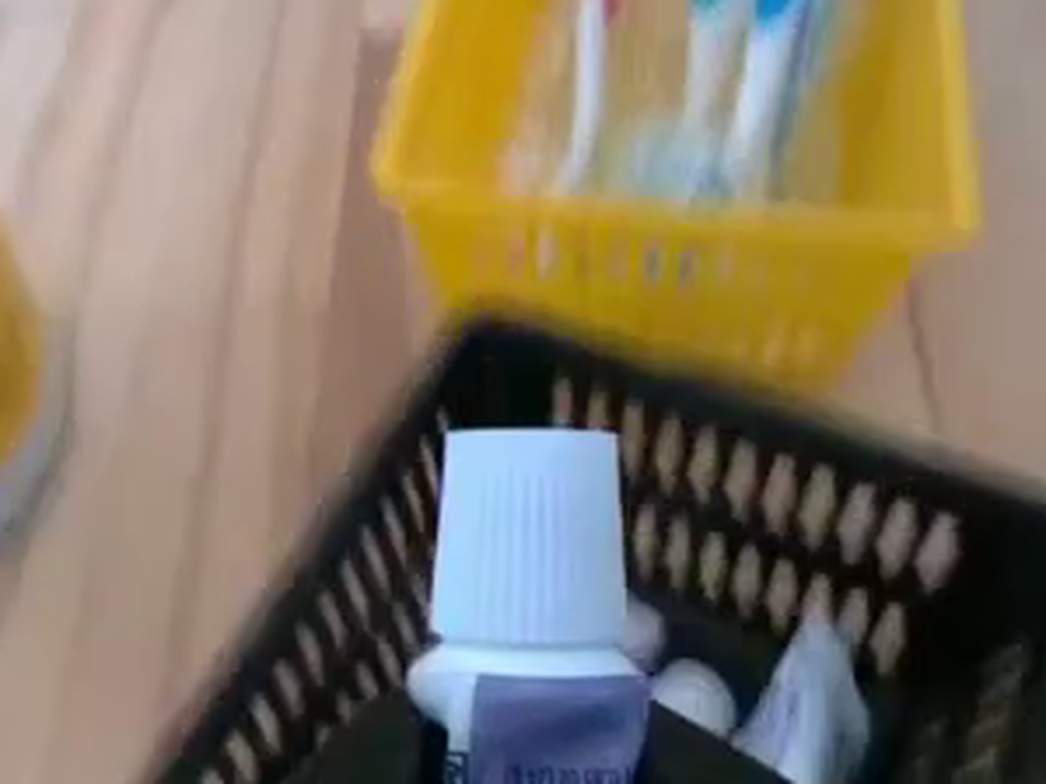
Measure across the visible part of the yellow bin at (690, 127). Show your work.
True size ≈ 11.7 cm
Edge pixels: (376, 154), (974, 154)
Size in the image = 974 - 376 = 598 px
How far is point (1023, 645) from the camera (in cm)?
17.0
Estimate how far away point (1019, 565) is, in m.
0.174
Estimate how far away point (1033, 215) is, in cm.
27.9
